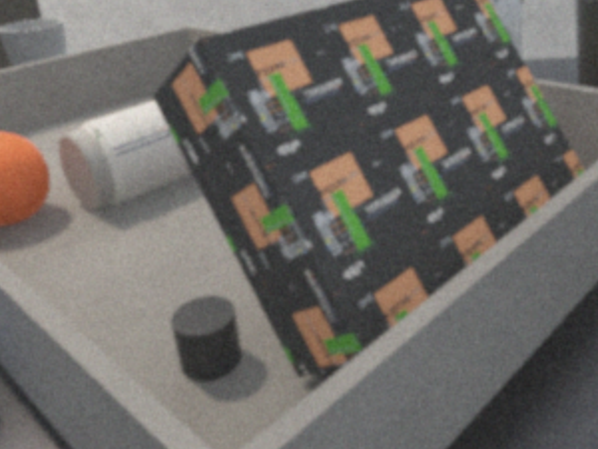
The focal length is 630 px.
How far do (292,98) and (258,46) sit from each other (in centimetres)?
2.9

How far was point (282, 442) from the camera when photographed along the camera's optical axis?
0.670 feet

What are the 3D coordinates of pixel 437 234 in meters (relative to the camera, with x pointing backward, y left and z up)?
(-0.317, -0.070, -0.005)

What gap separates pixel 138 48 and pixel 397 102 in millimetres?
528

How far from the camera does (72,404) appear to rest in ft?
0.918

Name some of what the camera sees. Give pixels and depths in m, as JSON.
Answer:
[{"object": "cap", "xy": [206, 338], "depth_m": 0.324}, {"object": "jar", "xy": [120, 156], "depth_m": 0.490}]

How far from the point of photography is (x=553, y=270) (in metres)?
0.322

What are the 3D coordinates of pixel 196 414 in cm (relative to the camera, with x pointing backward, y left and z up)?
(-31.9, 4.9, -9.0)

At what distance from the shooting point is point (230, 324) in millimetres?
330

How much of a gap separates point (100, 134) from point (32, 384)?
221 millimetres

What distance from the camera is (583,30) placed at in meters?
0.621

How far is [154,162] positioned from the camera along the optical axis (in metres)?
0.509

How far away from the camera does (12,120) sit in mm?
696

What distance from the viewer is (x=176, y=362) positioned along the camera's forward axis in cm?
35.3
